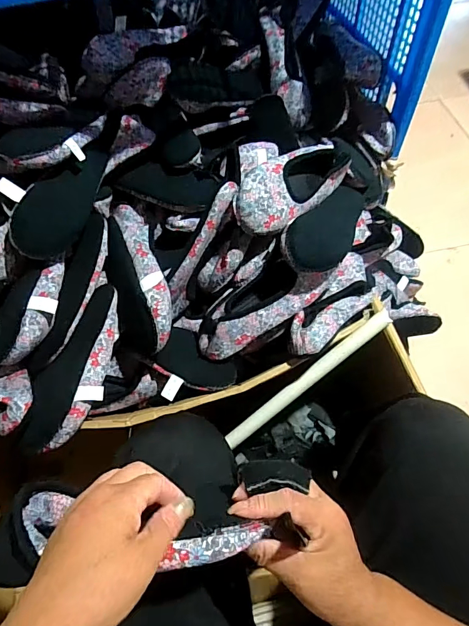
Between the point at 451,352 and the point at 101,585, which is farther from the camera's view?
the point at 451,352

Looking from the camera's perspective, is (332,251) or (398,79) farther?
(398,79)

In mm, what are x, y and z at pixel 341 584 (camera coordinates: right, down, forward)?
(80, 203, 309)

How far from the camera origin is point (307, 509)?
1.042 ft

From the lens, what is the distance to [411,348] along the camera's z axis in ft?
4.869

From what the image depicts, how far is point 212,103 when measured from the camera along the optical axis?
789mm

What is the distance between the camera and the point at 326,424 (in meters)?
0.787

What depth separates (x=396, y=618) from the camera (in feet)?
1.037

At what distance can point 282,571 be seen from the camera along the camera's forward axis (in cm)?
31.2

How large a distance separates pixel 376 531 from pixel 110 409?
0.428m

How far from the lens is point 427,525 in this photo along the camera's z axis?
0.386 meters

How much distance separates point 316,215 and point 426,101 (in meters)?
1.313

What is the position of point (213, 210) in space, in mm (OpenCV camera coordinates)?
(-32, -155, 622)

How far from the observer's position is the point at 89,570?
24.5 cm

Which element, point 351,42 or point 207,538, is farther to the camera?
point 351,42

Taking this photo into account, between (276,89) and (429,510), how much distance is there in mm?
797

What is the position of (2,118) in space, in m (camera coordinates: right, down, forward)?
(-0.388, -0.326, 0.690)

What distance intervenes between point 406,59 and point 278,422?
0.715 metres

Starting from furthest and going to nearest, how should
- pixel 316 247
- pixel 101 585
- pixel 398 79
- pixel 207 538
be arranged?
pixel 398 79 > pixel 316 247 > pixel 207 538 > pixel 101 585

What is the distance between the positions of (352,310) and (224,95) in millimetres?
478

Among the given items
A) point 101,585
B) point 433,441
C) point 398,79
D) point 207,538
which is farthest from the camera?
point 398,79

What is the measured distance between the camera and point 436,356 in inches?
55.87

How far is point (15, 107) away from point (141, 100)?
21.9 centimetres
